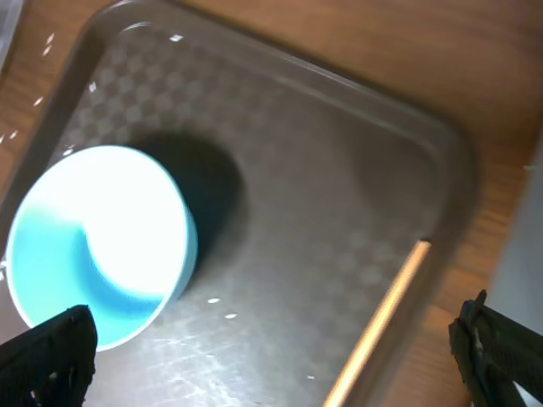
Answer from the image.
sideways move to the brown serving tray @ (322, 174) (cm; count right as positive):
3.5
sideways move to the chopstick @ (368, 340) (cm; positive means right):
6.3
the chopstick @ (368, 340) approach depth from the fingertips (cm):
10.4
